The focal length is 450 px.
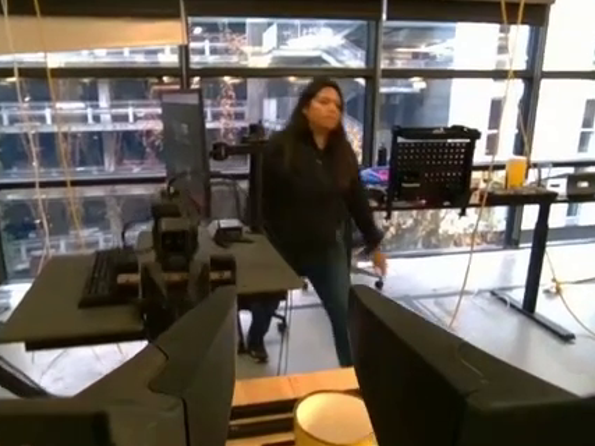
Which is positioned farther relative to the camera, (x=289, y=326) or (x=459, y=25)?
(x=459, y=25)

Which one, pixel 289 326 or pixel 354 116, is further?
pixel 354 116

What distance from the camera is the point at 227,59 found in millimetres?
3905

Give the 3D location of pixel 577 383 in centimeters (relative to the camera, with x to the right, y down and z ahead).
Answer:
(152.7, 88.5, 260.2)

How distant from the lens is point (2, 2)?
331.8 cm

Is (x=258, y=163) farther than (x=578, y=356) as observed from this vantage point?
No

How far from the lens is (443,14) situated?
426.6 cm

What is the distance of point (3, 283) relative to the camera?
372.3cm

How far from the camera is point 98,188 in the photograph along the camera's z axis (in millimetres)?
3829

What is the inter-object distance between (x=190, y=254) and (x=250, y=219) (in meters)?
1.052

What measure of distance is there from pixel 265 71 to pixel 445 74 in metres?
1.733

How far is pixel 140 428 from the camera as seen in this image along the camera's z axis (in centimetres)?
3.7

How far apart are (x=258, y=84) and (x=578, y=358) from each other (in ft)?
10.230

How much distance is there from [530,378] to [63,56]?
4241mm

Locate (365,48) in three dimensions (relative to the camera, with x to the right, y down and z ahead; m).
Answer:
(0.609, -1.593, 4.187)

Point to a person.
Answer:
(317,197)

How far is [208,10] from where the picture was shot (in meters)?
3.754

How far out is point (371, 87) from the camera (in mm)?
4277
